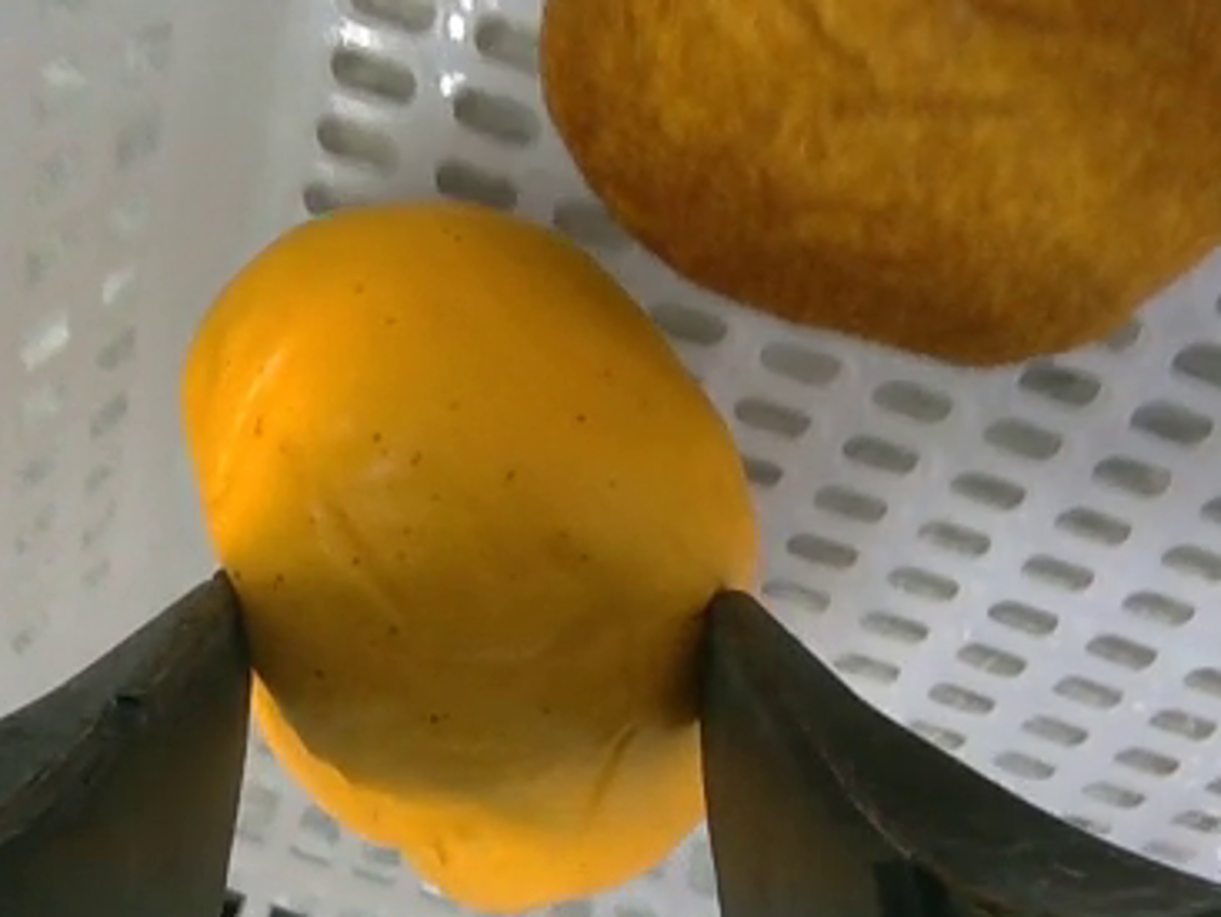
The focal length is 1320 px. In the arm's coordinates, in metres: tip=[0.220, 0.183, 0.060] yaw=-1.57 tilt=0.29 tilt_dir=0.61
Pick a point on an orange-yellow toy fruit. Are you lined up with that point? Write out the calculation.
Orange-yellow toy fruit: at (475, 485)
Where the gripper would land: (472, 615)
Gap right in the image ≈ 0.002 m
Gap up in the image ≈ 0.023 m
Image right, in the arm's axes = (cos(yaw), sin(yaw)) = (cos(-1.57), sin(-1.57)) = (0.001, -1.000)
Image up, in the arm's axes = (-sin(yaw), cos(yaw)) = (1.000, 0.001)
Move = gap right * image right + gap up * image up = 0.002 * (0.001, -1.000) + 0.023 * (1.000, 0.001) = (0.023, -0.002) m
New position = tip + move = (0.220, 0.183) + (0.023, -0.002) = (0.243, 0.181) m
Distance to move = sqrt(0.023^2 + (-0.002)^2) = 0.023 m
Lined up (within 0.02 m)? 0.023 >= 0.02, so no
